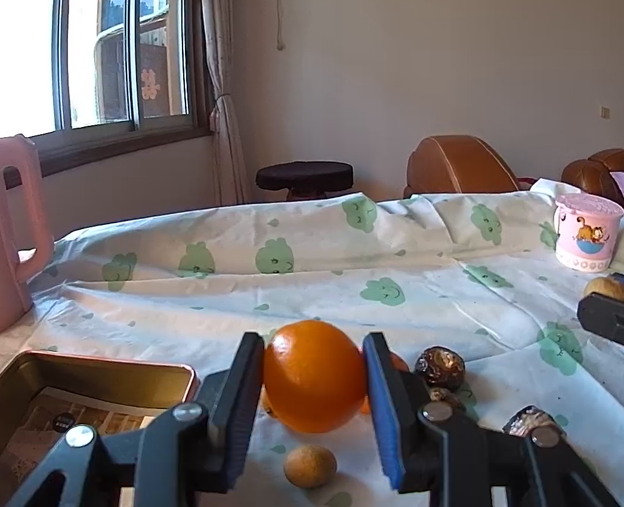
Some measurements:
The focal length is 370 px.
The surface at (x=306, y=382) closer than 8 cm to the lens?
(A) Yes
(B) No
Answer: (B) No
